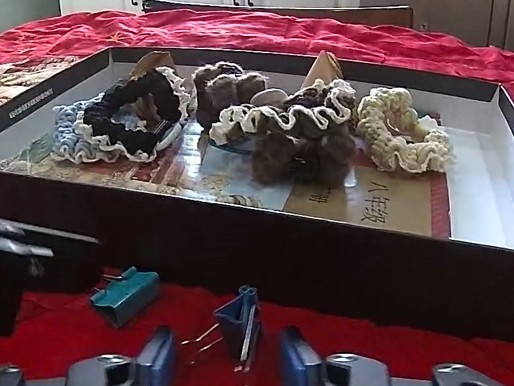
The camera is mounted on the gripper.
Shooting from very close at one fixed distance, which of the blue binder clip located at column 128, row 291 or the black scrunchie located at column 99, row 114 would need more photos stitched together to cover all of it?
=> The black scrunchie
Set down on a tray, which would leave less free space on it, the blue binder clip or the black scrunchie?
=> The black scrunchie
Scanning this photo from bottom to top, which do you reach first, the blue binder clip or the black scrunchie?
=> The blue binder clip
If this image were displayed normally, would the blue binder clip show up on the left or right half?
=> Left
